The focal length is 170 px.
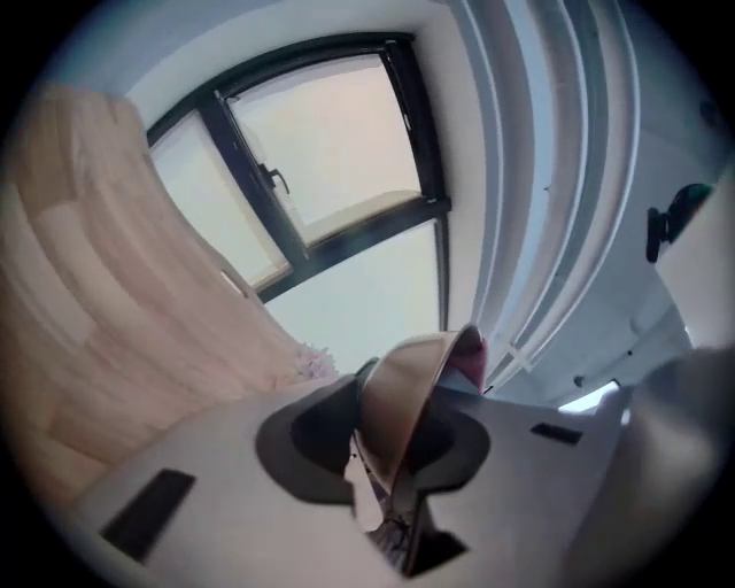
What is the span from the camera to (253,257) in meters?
0.75

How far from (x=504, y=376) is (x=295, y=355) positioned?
2.05 meters

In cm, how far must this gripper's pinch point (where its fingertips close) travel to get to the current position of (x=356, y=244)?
78.7

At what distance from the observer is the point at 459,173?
0.70 metres

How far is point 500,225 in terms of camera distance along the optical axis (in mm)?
798

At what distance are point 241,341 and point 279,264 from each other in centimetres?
53.4

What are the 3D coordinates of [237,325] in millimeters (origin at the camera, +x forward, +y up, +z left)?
(392, -87, 347)

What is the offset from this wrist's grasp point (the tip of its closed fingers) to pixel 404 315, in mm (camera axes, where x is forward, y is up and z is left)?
(1344, -138, -307)

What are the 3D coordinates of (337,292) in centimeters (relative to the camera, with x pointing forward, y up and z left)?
(104.7, 0.4, 18.9)

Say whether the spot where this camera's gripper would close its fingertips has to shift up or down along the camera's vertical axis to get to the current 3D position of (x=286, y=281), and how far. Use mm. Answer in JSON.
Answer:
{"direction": "up", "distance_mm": 108}

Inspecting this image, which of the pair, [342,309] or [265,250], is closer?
[265,250]

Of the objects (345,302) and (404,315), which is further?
(404,315)

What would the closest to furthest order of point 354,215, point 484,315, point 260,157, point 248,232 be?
point 260,157 < point 248,232 < point 354,215 < point 484,315

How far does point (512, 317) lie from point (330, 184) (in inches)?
57.49

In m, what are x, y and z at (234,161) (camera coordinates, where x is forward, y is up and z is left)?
(0.476, 0.514, 0.519)

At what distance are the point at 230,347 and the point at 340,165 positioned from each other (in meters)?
0.81

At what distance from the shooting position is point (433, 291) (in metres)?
1.44

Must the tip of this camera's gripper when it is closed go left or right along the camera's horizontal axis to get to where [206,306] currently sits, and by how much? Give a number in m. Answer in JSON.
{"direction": "left", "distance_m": 0.380}

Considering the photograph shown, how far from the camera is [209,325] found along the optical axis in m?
0.30

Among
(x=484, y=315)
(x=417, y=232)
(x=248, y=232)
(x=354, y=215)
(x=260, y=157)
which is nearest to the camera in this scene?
(x=260, y=157)

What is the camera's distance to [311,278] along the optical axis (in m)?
0.93

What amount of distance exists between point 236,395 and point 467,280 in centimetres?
129.7

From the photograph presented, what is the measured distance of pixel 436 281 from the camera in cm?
138.2

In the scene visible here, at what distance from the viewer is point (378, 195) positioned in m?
0.82

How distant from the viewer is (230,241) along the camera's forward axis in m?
0.66

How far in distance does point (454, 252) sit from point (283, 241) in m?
1.04
